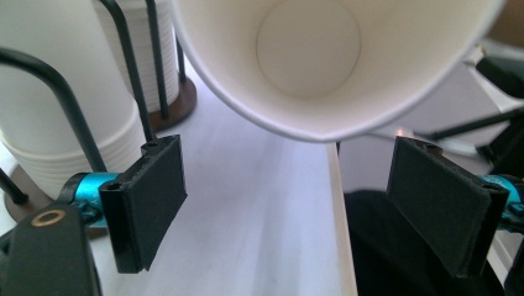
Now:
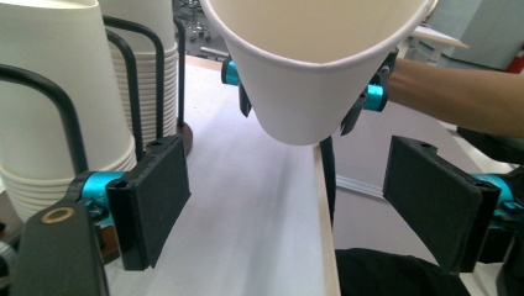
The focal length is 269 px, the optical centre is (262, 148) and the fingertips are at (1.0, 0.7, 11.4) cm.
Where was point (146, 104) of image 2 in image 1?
[144, 64]
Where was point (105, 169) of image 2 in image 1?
[111, 139]
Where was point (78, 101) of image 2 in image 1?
[71, 71]
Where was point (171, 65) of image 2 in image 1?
[165, 19]
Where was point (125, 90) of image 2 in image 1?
[119, 51]
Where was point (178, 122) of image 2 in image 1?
[180, 78]
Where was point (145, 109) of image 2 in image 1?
[143, 69]
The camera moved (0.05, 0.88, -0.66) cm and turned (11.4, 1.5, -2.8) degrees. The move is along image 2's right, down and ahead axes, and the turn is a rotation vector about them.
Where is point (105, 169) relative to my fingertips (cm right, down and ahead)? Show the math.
Same point in image 1: (111, 139)
Lens distortion: small
Corrected for the turn = (111, 139) rotated by (-11.4, -1.5, 2.8) degrees = (99, 185)
Parallax in y = 185 - 169 = 16 px
Pixels from centre = 185 - 148 = 37 px
Depth = (focal length * move down - pixels from centre * move ahead) / parallax = (269 * 0.88 - 37 * (-0.66)) / 16 = (236.72 - (-24.42)) / 16 = 261.14 / 16 = 16.3 cm
Right of the camera = (x - centre x) * depth / focal length = (105 - 262) * 16.3 / 269 = -9.5 cm
Down from the camera = (y - centre y) * depth / focal length = (169 - 148) * 16.3 / 269 = 1.3 cm
From the fingertips = (right, down, depth) - fingertips = (-9.5, 1.3, 16.3) - (1.0, 0.7, 11.4) = (-10.5, 0.6, 4.9) cm
Would the fingertips close on that exact spot? no
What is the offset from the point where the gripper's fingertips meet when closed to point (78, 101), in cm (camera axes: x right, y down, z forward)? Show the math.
Same point in image 1: (71, 71)
Lens distortion: small
Corrected for the turn = (71, 71) rotated by (-11.4, -1.5, 2.8) degrees = (71, 116)
Parallax in y = 116 - 101 = 15 px
Pixels from centre = 116 - 148 = -32 px
Depth = (focal length * move down - pixels from centre * move ahead) / parallax = (269 * 0.88 - (-32) * (-0.66)) / 15 = (236.72 - 21.12) / 15 = 215.6 / 15 = 14.4 cm
Right of the camera = (x - centre x) * depth / focal length = (78 - 262) * 14.4 / 269 = -9.8 cm
Down from the camera = (y - centre y) * depth / focal length = (101 - 148) * 14.4 / 269 = -2.5 cm
From the fingertips = (right, down, depth) - fingertips = (-9.8, -2.5, 14.4) - (1.0, 0.7, 11.4) = (-10.8, -3.2, 3.0) cm
Would the fingertips close on that exact spot? no
